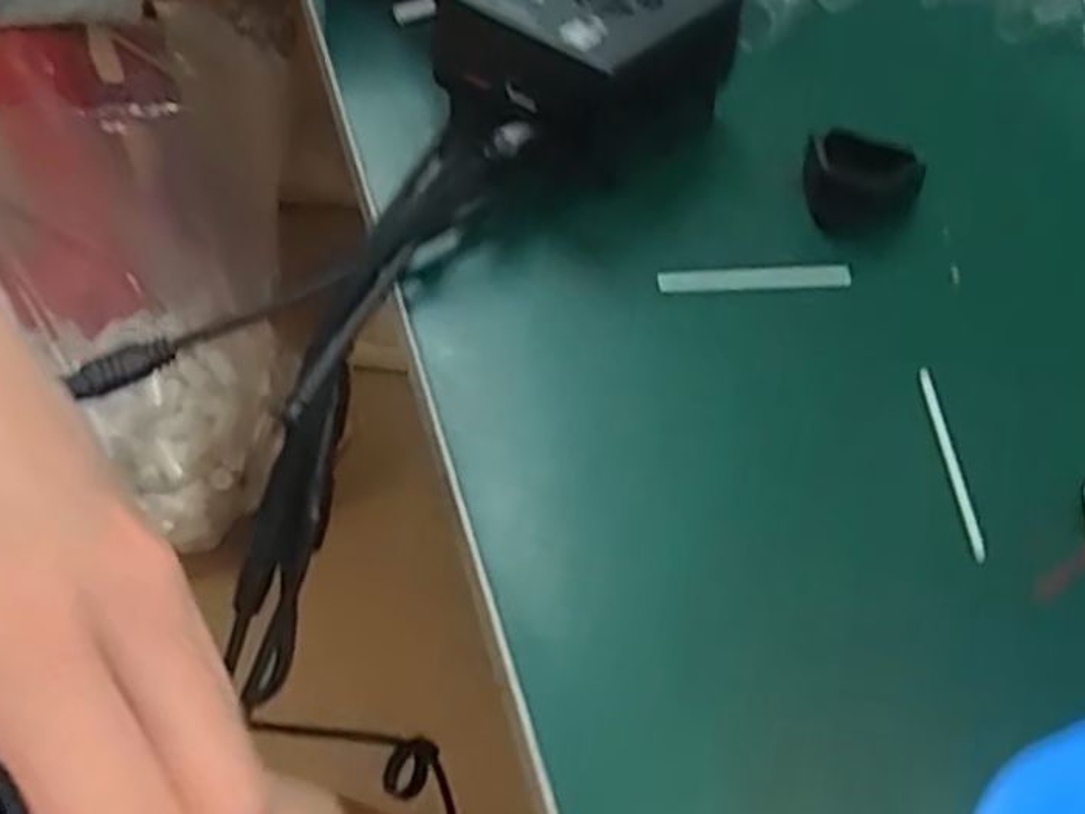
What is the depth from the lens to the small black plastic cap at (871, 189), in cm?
36.6
